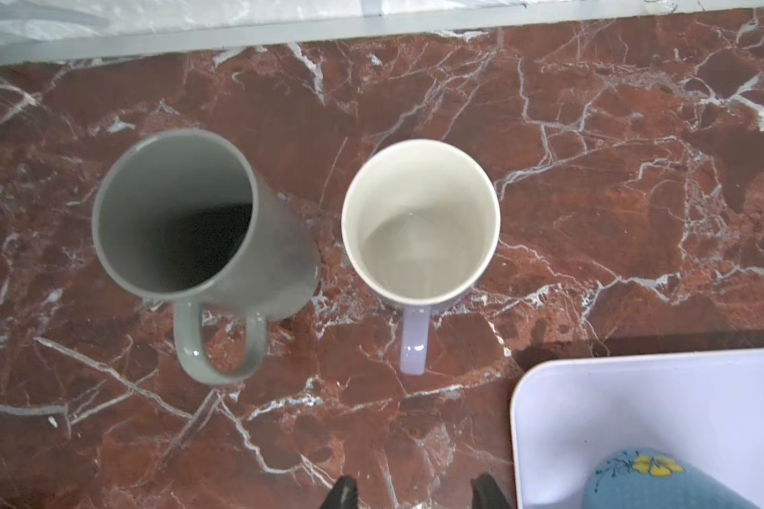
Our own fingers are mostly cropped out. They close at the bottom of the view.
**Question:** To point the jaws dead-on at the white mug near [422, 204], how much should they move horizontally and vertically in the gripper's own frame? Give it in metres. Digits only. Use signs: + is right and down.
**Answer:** (0.009, -0.022)

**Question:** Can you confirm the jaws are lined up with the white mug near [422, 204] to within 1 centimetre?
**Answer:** No

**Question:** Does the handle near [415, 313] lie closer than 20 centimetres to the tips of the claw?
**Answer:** Yes

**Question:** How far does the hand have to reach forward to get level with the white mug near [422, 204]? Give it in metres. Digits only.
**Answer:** 0.204

